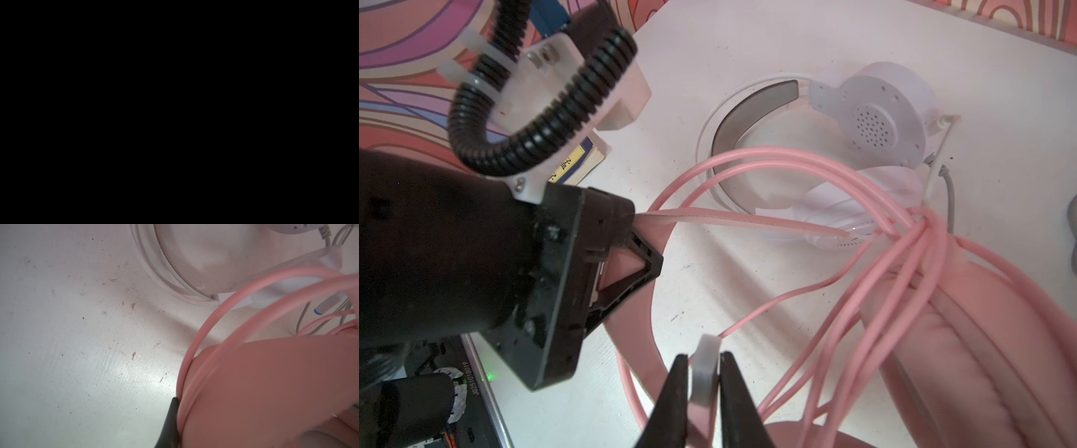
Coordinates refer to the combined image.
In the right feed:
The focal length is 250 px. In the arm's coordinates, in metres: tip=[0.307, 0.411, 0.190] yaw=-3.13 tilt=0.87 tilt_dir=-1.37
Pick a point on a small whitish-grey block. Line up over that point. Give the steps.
Small whitish-grey block: pixel (705, 369)
Going straight down, the gripper lands at: (739, 342)
Offset right in the picture ≈ 0.006 m (measured parallel to the ground, though from here the point appears left of the landing spot)
Offset up in the picture ≈ 0.002 m
Picture right, in the arm's axes = (cos(yaw), sin(yaw)) = (cos(-3.13), sin(-3.13)) = (-1.000, -0.012)
Picture up, in the arm's axes = (-sin(yaw), cos(yaw)) = (0.012, -1.000)
Move = offset right × picture right + offset up × picture up = 0.006 × (-1.000, -0.012) + 0.002 × (0.012, -1.000) = (-0.006, -0.002) m
Target = tip + move = (0.307, 0.411) + (-0.006, -0.002) = (0.301, 0.409) m
Distance to move = √((-0.006)² + (-0.002)²) = 0.006 m
Lined up to begin with (within 0.02 m)? 0.006 < 0.02, so yes
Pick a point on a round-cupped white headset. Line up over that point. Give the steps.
Round-cupped white headset: pixel (884, 112)
Going straight down, the gripper lands at: (739, 342)
Offset right in the picture ≈ 0.141 m
Offset up in the picture ≈ 0.173 m
Picture right, in the arm's axes = (cos(yaw), sin(yaw)) = (cos(-3.13), sin(-3.13)) = (-1.000, -0.012)
Picture up, in the arm's axes = (-sin(yaw), cos(yaw)) = (0.012, -1.000)
Move = offset right × picture right + offset up × picture up = 0.141 × (-1.000, -0.012) + 0.173 × (0.012, -1.000) = (-0.139, -0.175) m
Target = tip + move = (0.307, 0.411) + (-0.139, -0.175) = (0.168, 0.236) m
Distance to move = √((-0.139)² + (-0.175)²) = 0.223 m
Lined up to begin with (within 0.02 m)? 0.223 ≥ 0.02, so no
